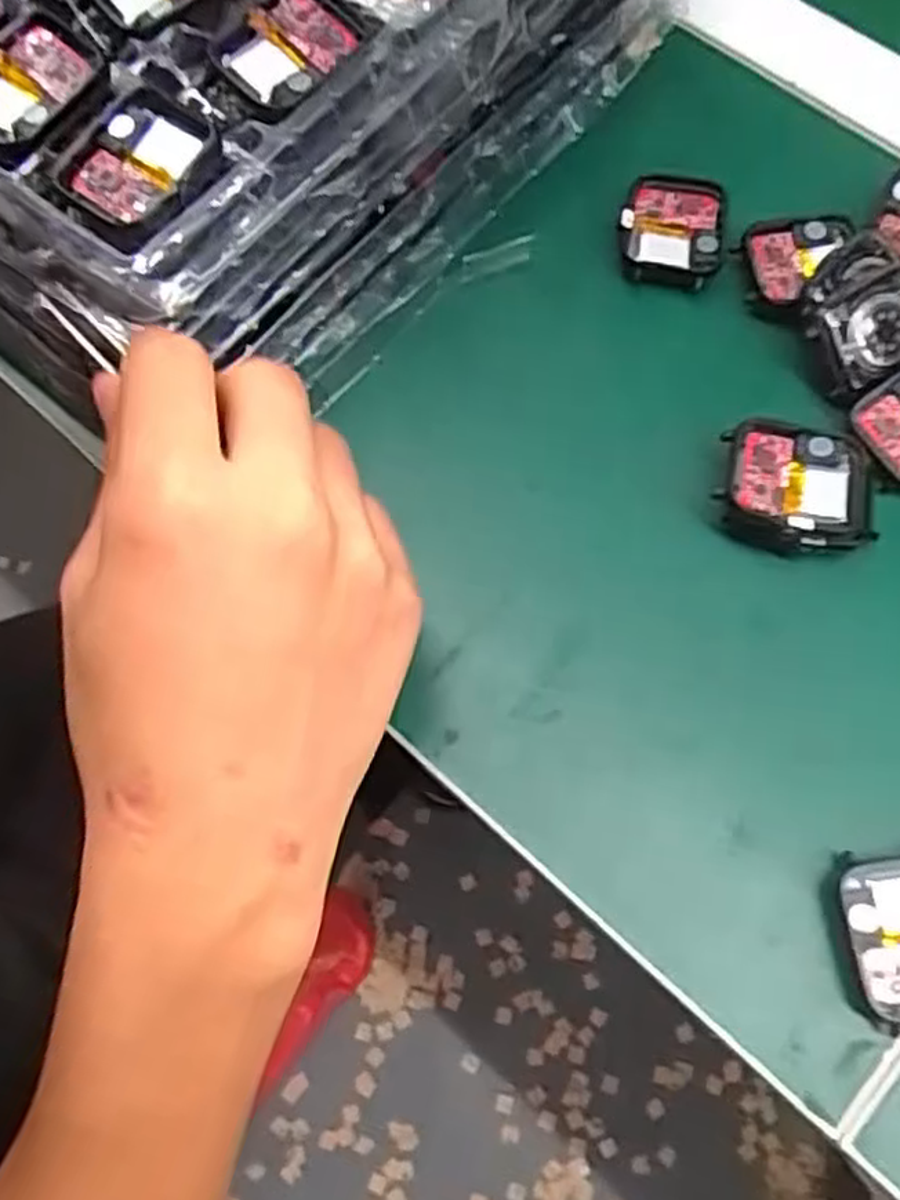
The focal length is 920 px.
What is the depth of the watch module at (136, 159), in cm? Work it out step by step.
Opposite edges: (181, 109), (91, 215)
Physical size ≈ 4.0 cm
Size in the image = √((181 - 91)² + (215 - 109)²) = 139 px
Depth = focal length · physical size / size in the image = 920 · 4.0 / 139 = 26.5 cm
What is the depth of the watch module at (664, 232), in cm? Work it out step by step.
Opposite edges: (670, 175), (670, 285)
Physical size ≈ 4.1 cm
Size in the image = 285 - 175 = 110 px
Depth = focal length · physical size / size in the image = 920 · 4.1 / 110 = 34.3 cm
